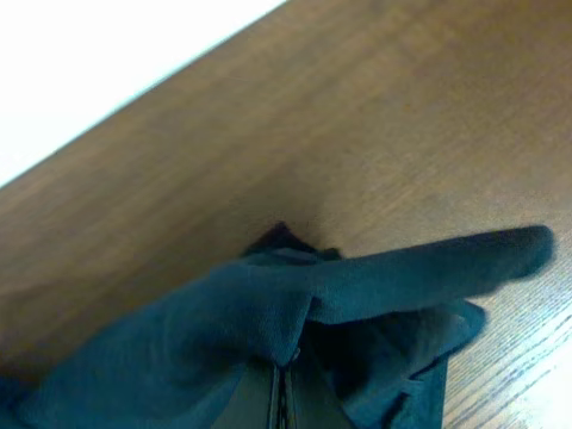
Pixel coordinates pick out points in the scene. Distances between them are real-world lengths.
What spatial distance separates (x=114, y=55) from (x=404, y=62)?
0.899 feet

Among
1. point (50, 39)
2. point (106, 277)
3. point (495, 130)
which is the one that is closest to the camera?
point (50, 39)

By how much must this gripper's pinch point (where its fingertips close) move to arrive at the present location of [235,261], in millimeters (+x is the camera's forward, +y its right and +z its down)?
(243, -43, 7)

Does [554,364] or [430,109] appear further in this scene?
[430,109]

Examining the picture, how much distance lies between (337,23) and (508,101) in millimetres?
188

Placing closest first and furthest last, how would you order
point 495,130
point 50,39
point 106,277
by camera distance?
point 50,39
point 106,277
point 495,130

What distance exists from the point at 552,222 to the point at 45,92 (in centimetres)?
44.7

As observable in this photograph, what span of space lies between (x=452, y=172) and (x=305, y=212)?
14.0cm

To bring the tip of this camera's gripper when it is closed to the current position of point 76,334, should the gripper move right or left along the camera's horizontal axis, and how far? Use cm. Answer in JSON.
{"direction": "left", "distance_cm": 17.6}

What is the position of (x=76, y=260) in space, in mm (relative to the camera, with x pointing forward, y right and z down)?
(344, -187, 41)

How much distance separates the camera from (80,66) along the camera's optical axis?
12.65 inches

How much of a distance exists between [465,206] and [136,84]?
1.081ft

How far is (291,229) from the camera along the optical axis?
0.344 metres

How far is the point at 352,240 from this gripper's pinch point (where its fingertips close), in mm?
251

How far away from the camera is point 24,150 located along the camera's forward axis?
352mm

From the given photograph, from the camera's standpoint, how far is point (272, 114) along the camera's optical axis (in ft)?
1.238

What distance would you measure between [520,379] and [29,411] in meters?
0.382

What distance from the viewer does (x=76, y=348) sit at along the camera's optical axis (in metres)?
0.319

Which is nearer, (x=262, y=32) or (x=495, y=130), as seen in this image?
(x=495, y=130)

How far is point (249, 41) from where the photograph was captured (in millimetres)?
403

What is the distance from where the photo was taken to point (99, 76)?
0.341 metres

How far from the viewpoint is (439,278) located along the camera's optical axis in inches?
4.86

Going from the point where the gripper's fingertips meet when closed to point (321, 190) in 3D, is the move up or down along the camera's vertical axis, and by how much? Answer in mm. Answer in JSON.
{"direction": "up", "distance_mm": 56}

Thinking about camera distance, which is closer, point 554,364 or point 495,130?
point 554,364

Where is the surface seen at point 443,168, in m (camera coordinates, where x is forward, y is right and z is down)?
(0.355, 0.145, -0.042)

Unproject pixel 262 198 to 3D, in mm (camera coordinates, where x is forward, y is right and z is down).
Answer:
(354, -21, -15)

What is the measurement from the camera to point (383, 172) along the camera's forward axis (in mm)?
356
